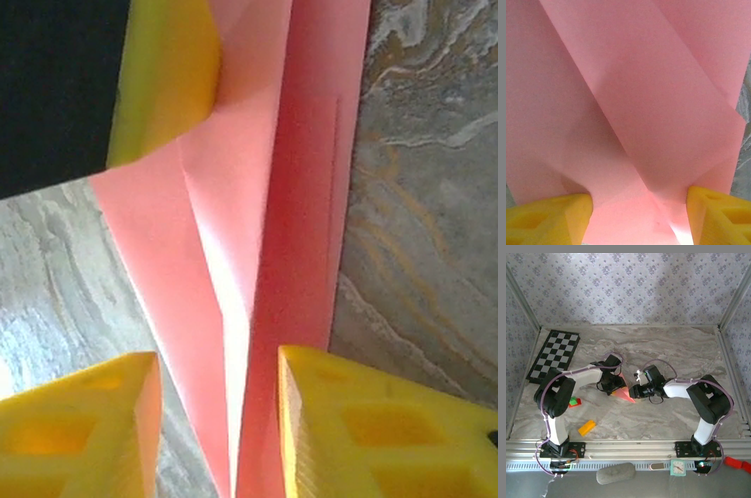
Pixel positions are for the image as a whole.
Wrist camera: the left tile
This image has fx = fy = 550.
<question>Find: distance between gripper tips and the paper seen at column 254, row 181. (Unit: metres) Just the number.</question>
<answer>0.037</answer>
